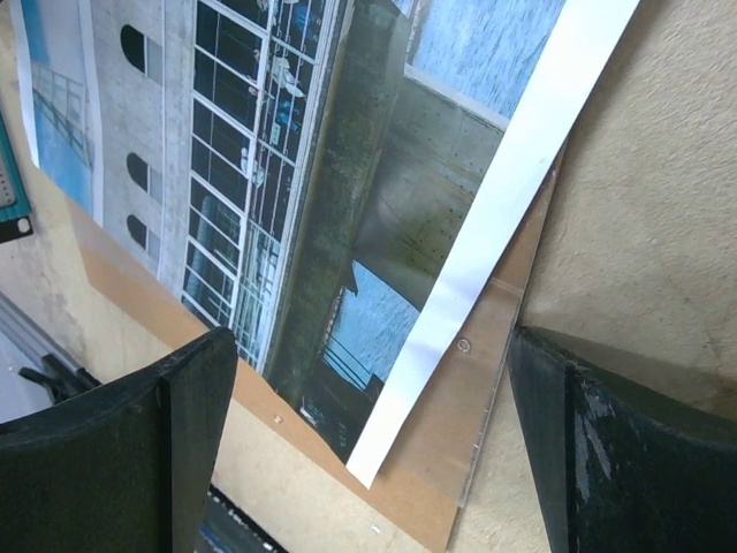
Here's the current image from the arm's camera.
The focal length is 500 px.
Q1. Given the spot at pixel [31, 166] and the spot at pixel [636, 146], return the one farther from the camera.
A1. the spot at pixel [31, 166]

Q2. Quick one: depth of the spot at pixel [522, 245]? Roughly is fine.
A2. 0.13 m

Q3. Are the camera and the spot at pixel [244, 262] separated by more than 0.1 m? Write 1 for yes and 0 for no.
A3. 1

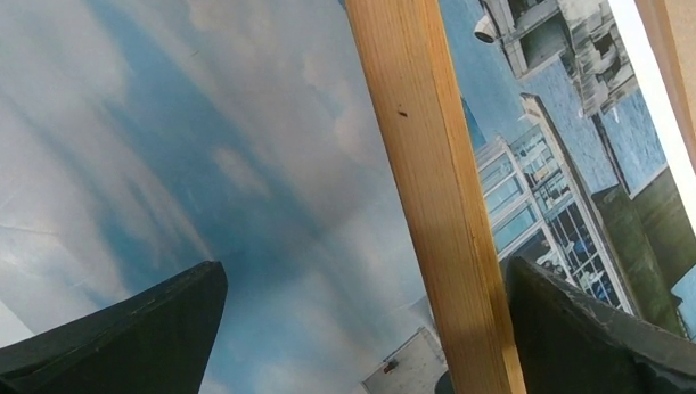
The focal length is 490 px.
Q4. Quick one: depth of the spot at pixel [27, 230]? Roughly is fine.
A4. 0.16 m

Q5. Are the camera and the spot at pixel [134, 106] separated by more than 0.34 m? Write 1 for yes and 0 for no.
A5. 0

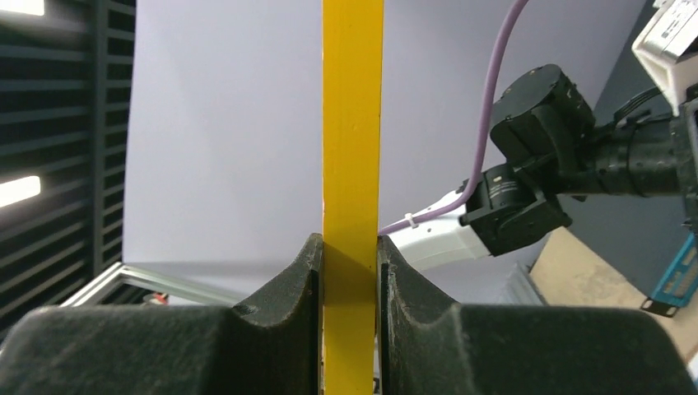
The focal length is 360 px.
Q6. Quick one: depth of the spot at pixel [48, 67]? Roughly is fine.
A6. 2.34 m

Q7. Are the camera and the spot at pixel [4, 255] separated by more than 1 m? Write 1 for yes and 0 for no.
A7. 1

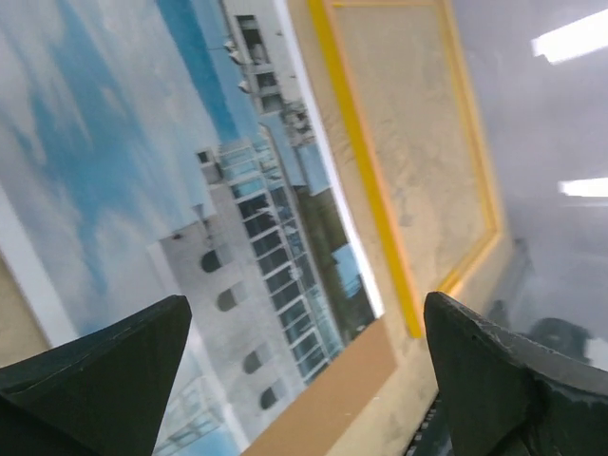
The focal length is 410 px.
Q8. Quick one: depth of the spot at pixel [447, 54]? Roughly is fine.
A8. 0.67 m

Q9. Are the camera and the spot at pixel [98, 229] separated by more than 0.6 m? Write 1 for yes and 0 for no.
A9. 0

